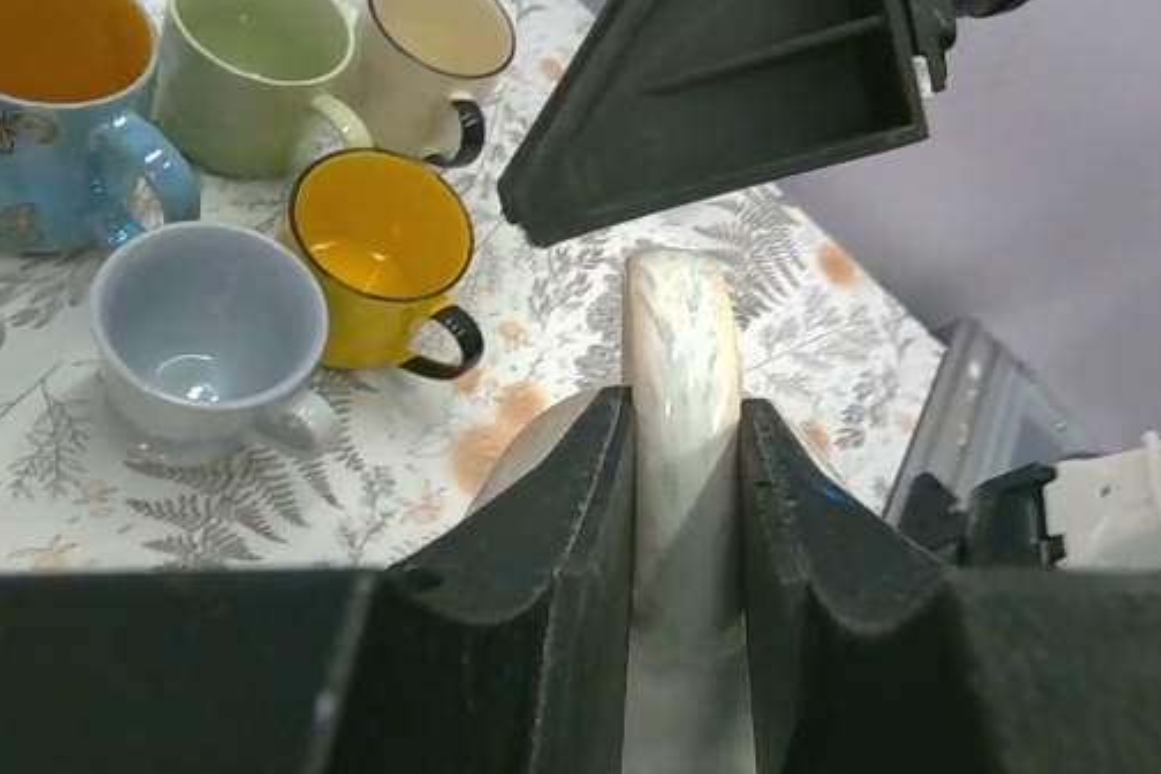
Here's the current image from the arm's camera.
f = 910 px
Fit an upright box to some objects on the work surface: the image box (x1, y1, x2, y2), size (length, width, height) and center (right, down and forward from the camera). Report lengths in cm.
1. light gray mug: [90, 221, 341, 465]; [9.8, 8.2, 9.6]; [-15.9, -0.9, 42.1] cm

